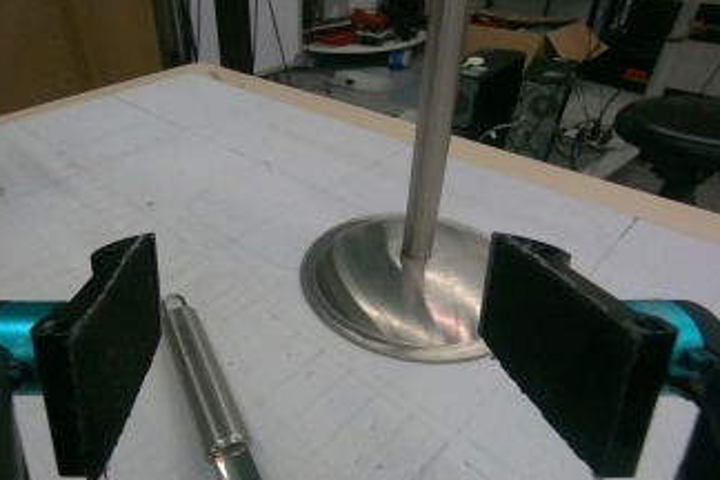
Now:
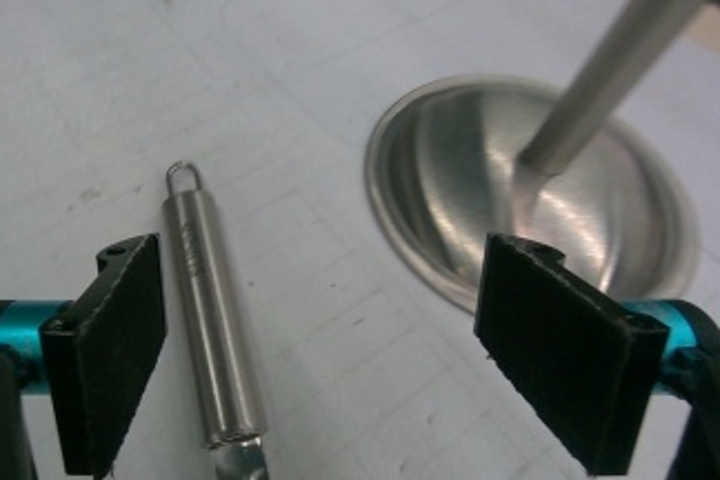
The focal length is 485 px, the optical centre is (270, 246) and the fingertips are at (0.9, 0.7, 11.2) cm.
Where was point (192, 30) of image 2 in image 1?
[169, 218]
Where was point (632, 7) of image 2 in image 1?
[417, 136]
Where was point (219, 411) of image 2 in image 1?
[213, 430]
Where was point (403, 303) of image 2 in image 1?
[341, 357]
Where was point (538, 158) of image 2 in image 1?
[412, 249]
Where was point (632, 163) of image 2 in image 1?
[473, 244]
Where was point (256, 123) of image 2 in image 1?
[221, 266]
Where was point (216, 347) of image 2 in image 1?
[207, 393]
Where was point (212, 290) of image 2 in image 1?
[201, 361]
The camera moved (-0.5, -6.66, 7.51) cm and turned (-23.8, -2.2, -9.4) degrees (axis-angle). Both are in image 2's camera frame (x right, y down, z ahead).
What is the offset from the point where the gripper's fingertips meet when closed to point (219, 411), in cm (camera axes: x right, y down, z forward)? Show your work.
In image 1: (213, 430)
Lens distortion: small
Corrected for the turn = (213, 430) rotated by (23.8, 2.2, 9.4) degrees = (223, 212)
Disparity in y = 212 - 411 = -199 px
Pixels from centre = 212 - 246 = -34 px
Depth = (focal length · move down - pixels from centre · move ahead) / disparity = (485 · (-6.66) - (-34) · 7.51) / (-199) = (-3230.1 - (-255.34)) / (-199) = -2974.76 / (-199) = 14.9 cm
Right of the camera = (x - centre x) · depth / focal length = (219 - 270) · 14.9 / 485 = -1.6 cm
Down from the camera = (y - centre y) · depth / focal length = (411 - 246) · 14.9 / 485 = 5.1 cm
From the fingertips = (right, down, depth) - fingertips = (-1.6, 5.1, 14.9) - (0.9, 0.7, 11.2) = (-2.5, 4.4, 3.7) cm
Between the fingers? no
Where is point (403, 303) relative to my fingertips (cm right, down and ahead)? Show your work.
In image 1: (341, 357)
Lens distortion: small
Corrected for the turn = (341, 357) rotated by (23.8, 2.2, 9.4) degrees = (357, 165)
Disparity in y = 165 - 303 = -138 px
Pixels from centre = 165 - 246 = -81 px
Depth = (focal length · move down - pixels from centre · move ahead) / disparity = (485 · (-6.66) - (-81) · 7.51) / (-138) = (-3230.1 - (-608.31)) / (-138) = -2621.79 / (-138) = 19.0 cm
Right of the camera = (x - centre x) · depth / focal length = (403 - 270) · 19.0 / 485 = 5.2 cm
Down from the camera = (y - centre y) · depth / focal length = (303 - 246) · 19.0 / 485 = 2.2 cm
From the fingertips = (right, down, depth) - fingertips = (5.2, 2.2, 19.0) - (0.9, 0.7, 11.2) = (4.3, 1.5, 7.8) cm
Between the fingers? no
